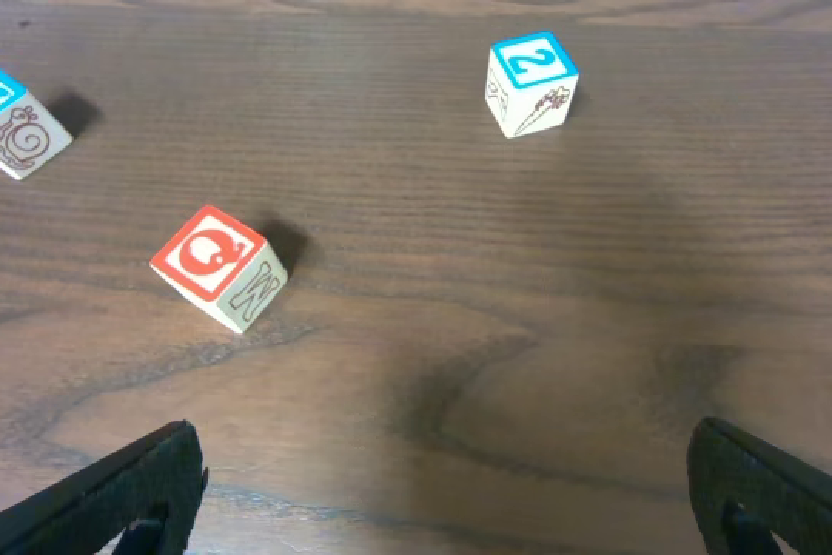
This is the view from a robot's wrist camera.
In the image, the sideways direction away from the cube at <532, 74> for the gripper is left.
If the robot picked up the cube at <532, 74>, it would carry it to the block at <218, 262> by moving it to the left in the frame.
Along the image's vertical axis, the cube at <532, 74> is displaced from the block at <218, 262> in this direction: up.
